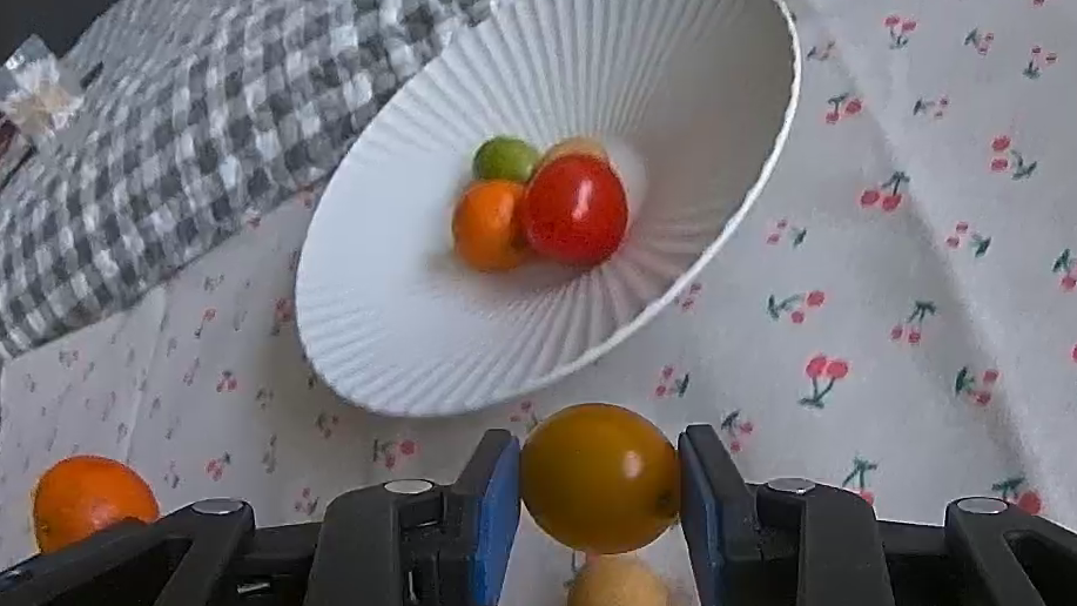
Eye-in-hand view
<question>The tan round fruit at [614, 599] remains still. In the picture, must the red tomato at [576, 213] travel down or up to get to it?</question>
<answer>down</answer>
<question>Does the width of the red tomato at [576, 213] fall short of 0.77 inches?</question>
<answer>no</answer>
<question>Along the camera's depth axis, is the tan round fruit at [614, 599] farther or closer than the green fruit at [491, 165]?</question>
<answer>closer</answer>
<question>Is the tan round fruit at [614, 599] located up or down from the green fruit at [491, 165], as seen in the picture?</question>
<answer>down</answer>
